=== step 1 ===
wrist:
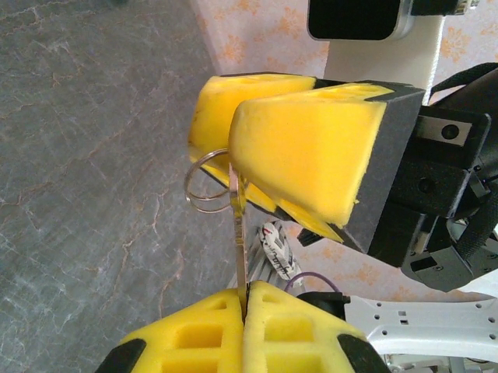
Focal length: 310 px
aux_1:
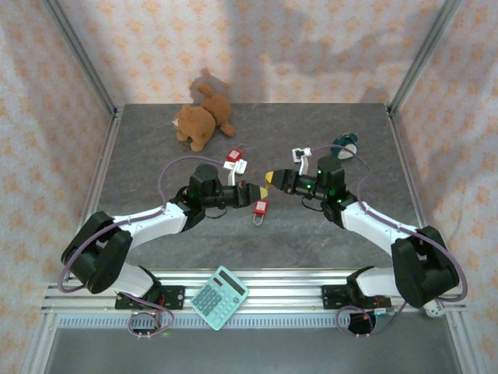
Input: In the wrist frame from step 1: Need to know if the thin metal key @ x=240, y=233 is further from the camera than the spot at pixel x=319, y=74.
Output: nope
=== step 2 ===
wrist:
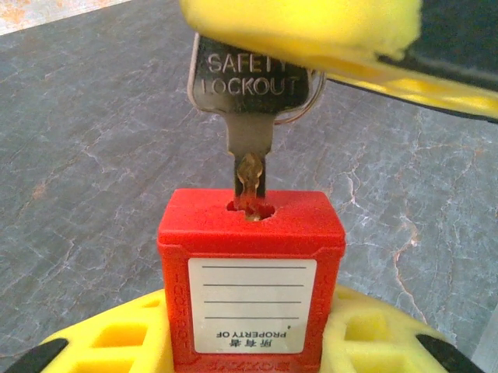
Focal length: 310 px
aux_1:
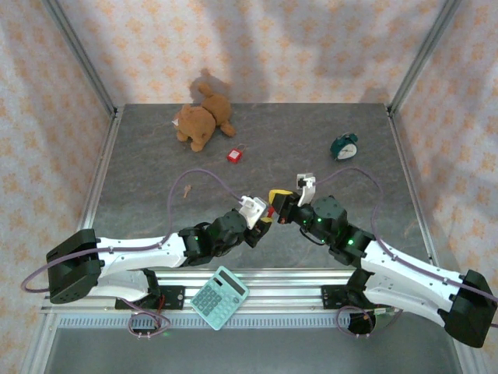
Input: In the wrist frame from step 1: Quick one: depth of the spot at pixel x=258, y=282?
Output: It's about 9.2 centimetres away.
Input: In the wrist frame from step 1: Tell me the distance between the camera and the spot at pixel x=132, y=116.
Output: 34.2 centimetres.
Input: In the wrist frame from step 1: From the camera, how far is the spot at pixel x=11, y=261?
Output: The camera is 19.9 centimetres from the spot at pixel x=11, y=261.
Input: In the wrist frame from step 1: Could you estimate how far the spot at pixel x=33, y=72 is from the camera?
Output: 24.5 centimetres, roughly.
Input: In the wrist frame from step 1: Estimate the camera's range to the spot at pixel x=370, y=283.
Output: Around 69.8 centimetres.
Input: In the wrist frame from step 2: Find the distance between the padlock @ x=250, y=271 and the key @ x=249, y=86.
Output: I get 3.7 centimetres.
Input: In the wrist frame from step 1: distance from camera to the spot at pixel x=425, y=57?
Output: Around 13.3 centimetres.
